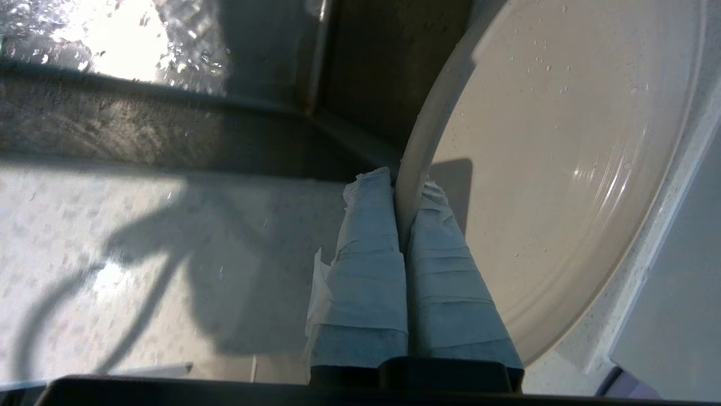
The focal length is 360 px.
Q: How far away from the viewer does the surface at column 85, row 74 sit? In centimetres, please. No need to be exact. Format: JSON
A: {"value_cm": 32}
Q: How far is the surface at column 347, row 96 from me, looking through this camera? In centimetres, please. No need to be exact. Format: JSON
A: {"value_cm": 33}
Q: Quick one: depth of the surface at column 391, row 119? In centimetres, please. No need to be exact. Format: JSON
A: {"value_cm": 29}
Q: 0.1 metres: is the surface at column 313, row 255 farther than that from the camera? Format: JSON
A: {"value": true}
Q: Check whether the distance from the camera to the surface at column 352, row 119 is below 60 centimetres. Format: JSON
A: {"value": true}
